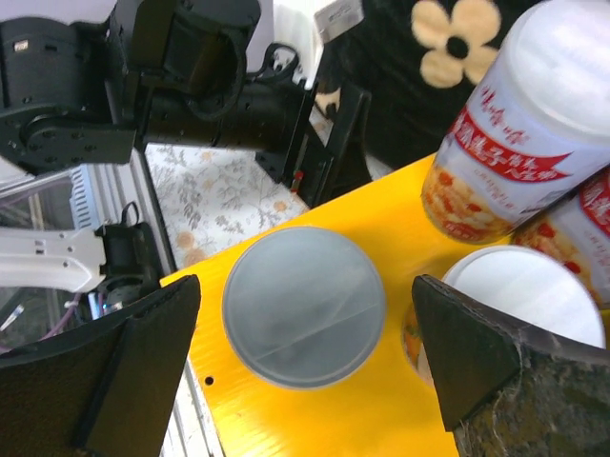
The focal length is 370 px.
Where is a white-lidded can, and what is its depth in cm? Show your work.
Pixel: (303, 305)
Opposite edges: (222, 308), (386, 308)
Apparent size = 386 - 222 = 164 px
Actual size ~ 6.8 cm
Depth = focal length * actual size / apparent size = 370 * 6.8 / 164 = 15.3 cm
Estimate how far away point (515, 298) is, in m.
0.151
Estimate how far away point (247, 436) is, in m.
0.198
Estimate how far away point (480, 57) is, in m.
0.393
